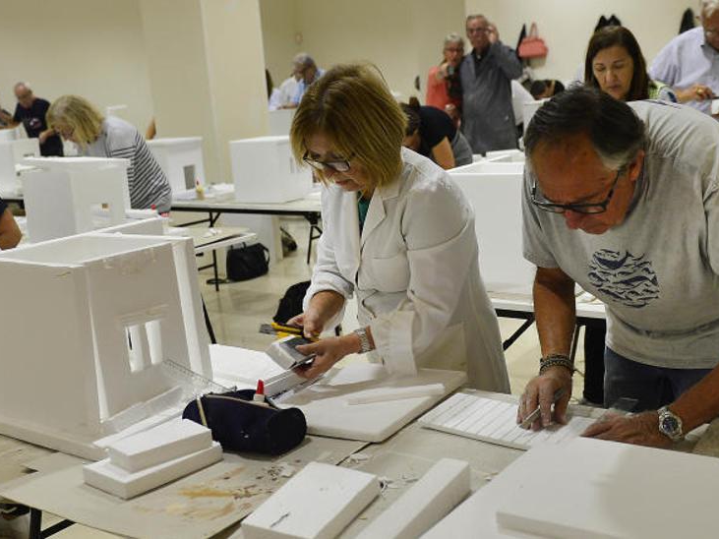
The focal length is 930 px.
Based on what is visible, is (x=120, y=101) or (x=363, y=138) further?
(x=120, y=101)

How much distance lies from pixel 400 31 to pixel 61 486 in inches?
505

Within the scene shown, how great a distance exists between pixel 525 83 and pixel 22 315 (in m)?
7.29

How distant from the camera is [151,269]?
1.88m

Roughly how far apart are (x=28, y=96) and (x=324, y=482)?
33.9 ft

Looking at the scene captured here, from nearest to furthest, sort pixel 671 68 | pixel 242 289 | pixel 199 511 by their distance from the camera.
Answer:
pixel 199 511 < pixel 671 68 < pixel 242 289

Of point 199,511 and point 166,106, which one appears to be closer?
point 199,511

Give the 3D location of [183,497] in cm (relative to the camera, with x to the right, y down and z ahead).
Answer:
(-29, 37, 152)

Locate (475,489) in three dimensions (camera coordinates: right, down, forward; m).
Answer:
(0.18, 0.35, 1.46)

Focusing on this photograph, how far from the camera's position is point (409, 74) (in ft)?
45.4

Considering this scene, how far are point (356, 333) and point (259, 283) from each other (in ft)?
15.2

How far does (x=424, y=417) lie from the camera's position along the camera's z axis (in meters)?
1.78

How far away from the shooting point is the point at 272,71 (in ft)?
48.2

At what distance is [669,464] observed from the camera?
1.30m

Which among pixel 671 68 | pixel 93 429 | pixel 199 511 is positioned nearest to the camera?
pixel 199 511

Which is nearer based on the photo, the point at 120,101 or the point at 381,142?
the point at 381,142

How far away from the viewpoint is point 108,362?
181 centimetres

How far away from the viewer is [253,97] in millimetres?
7553

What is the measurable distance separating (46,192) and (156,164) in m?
1.45

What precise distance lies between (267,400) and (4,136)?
27.2ft

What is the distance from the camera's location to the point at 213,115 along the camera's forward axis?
726cm

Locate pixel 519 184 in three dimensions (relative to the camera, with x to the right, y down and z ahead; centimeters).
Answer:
(50, -27, 289)

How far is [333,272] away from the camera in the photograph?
234 centimetres
